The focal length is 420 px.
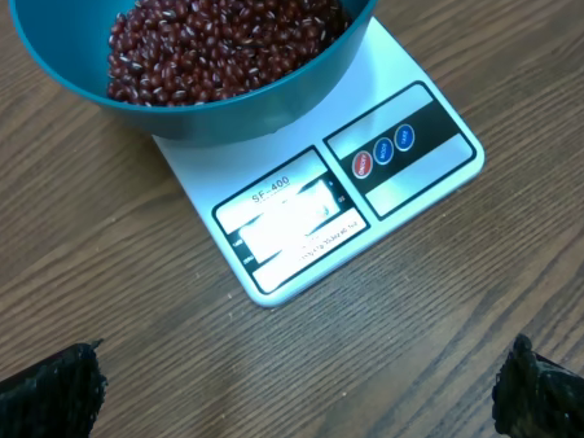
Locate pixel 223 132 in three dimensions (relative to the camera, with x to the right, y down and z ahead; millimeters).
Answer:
(-29, -37, 183)

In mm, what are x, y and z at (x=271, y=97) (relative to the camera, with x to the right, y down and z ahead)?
(-8, -45, 159)

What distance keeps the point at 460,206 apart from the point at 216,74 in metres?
0.151

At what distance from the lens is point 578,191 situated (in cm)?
23.1

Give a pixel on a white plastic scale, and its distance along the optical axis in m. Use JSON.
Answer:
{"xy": [402, 75], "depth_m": 0.241}

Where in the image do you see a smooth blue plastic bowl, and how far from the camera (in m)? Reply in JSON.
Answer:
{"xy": [279, 101], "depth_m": 0.164}

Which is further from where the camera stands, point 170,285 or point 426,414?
point 170,285

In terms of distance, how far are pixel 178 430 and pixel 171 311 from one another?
0.201 ft

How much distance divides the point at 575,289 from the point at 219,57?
22.4 centimetres

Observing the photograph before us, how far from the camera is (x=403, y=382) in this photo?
21.2 cm

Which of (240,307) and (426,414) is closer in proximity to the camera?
(426,414)

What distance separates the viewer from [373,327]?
0.727ft

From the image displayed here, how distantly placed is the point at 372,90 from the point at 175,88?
10.9 centimetres

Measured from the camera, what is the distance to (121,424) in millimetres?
221

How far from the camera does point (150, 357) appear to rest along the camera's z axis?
231mm

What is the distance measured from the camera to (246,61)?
22.0 cm

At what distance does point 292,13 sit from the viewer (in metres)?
0.226

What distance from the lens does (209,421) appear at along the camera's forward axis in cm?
21.7

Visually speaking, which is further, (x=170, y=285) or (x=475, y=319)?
(x=170, y=285)
